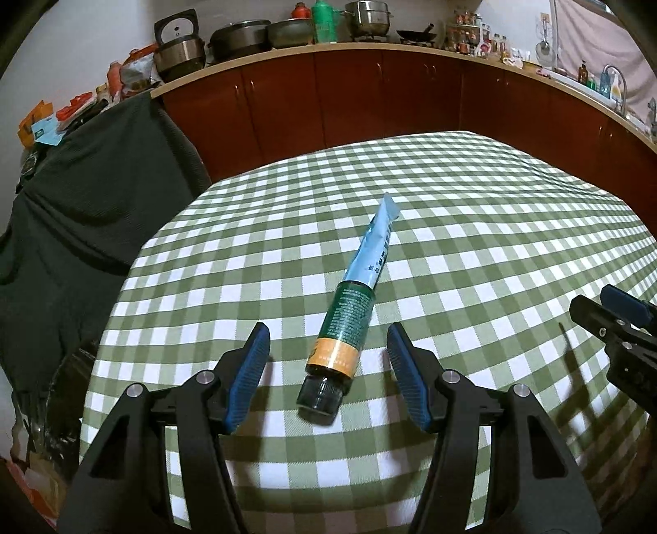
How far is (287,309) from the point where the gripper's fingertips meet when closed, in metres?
0.03

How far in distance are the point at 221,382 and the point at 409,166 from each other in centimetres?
31.2

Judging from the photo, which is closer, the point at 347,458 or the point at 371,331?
the point at 347,458

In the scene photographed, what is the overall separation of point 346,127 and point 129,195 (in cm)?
110.3

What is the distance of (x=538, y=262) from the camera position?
0.15 metres

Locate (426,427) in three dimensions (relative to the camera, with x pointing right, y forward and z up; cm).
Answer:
(3.0, 6.2, -4.9)

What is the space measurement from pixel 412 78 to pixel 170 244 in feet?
4.87

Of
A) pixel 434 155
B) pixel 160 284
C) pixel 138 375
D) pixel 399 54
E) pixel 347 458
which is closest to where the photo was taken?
pixel 347 458

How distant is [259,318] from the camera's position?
0.478ft

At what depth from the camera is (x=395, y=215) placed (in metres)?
0.19

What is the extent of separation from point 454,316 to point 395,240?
69mm

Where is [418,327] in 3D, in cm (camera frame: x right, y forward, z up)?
(5.1, 13.5, -3.5)

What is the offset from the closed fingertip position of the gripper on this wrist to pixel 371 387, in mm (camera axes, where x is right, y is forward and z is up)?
(21, -15, -26)

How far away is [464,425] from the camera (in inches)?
2.08

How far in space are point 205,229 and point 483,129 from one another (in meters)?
1.78

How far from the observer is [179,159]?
2.923ft

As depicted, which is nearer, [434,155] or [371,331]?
[371,331]

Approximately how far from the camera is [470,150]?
331mm

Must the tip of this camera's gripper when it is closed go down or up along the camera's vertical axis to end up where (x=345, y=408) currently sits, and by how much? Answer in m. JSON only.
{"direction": "down", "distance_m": 0.034}

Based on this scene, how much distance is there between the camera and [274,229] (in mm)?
204

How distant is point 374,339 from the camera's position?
134 mm

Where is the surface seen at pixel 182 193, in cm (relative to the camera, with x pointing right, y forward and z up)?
(-66.7, 98.1, 33.0)

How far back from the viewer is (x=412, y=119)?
1.26 metres

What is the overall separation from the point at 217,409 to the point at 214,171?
119.2cm

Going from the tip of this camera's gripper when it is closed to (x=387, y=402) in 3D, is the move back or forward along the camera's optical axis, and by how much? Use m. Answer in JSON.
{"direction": "back", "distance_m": 0.021}

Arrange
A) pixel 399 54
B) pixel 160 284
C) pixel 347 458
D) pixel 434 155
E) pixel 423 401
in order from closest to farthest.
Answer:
pixel 423 401 → pixel 347 458 → pixel 160 284 → pixel 434 155 → pixel 399 54

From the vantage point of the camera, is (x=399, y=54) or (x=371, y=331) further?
(x=399, y=54)
